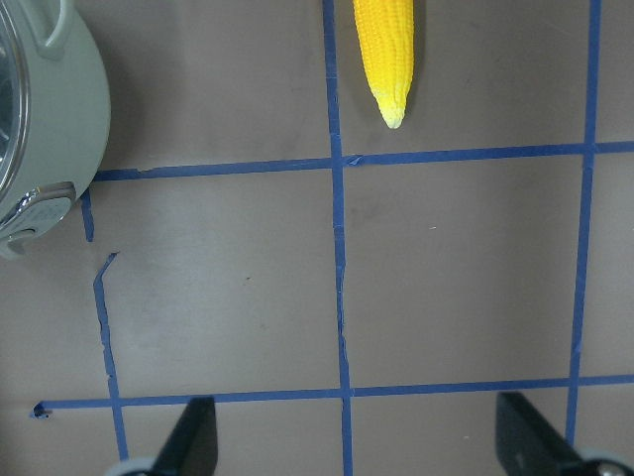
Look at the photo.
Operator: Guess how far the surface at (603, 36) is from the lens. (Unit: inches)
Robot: ~16.0 in.
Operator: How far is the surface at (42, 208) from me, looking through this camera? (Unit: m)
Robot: ~0.353 m.
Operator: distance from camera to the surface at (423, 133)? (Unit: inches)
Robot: ~16.8 in.
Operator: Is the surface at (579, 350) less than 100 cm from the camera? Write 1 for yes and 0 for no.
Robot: 1
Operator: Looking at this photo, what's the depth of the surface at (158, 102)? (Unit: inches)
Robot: ~16.7 in.
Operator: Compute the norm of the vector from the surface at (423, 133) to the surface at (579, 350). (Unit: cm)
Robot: ~27.4 cm.
